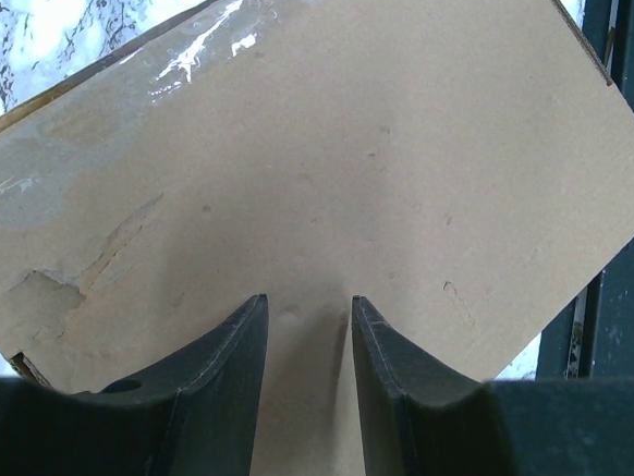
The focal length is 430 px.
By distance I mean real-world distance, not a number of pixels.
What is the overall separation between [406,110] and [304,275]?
3.05 inches

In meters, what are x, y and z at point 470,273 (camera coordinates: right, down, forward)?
(0.062, 0.015, 0.171)

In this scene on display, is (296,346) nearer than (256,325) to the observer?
No

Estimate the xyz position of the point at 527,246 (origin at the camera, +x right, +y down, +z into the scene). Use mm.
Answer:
(89, 4, 177)

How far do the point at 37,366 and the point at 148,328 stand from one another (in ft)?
0.114

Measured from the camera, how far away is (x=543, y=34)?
0.188m

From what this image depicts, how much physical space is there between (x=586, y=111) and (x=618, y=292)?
0.134 meters

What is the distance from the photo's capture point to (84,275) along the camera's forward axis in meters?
0.141

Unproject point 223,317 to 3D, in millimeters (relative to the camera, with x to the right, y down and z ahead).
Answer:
(-33, 28, 149)

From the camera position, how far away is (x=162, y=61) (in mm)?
153

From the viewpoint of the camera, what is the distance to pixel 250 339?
112 mm

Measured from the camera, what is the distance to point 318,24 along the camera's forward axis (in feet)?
0.547

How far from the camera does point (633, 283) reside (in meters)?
0.263

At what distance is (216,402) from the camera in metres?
0.079

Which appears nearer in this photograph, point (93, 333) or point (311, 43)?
point (93, 333)

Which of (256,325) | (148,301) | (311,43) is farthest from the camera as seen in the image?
(311,43)

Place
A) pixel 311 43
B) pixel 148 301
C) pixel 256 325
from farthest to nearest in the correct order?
1. pixel 311 43
2. pixel 148 301
3. pixel 256 325

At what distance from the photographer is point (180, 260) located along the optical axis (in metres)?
0.148

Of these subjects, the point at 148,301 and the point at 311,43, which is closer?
the point at 148,301

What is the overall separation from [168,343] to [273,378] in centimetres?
3.9

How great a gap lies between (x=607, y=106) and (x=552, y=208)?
0.189ft

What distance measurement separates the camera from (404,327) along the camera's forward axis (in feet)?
0.536

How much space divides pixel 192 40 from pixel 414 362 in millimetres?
136
